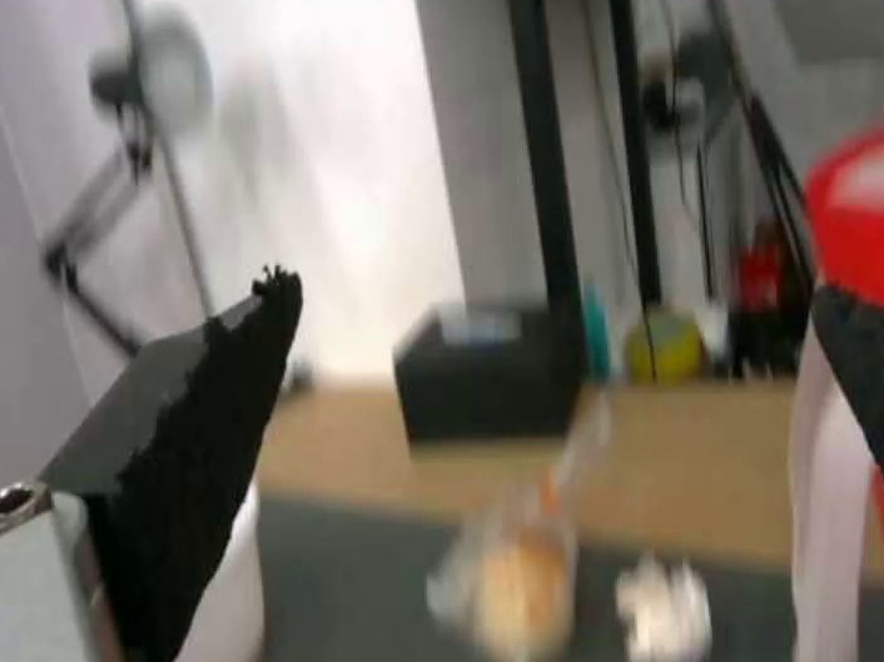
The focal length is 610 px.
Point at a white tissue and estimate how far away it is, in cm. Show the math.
Pixel: (663, 610)
Edges: (625, 623), (707, 606)
Size in pixels = sqrt((707 - 625)**2 + (623 - 606)**2) = 84 px
Actual size ~ 5.8 cm
Depth = focal length * actual size / size in pixels = 610 * 5.8 / 84 = 42.1 cm
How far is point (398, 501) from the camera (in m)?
0.648
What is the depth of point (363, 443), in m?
0.786
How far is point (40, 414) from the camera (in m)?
1.103
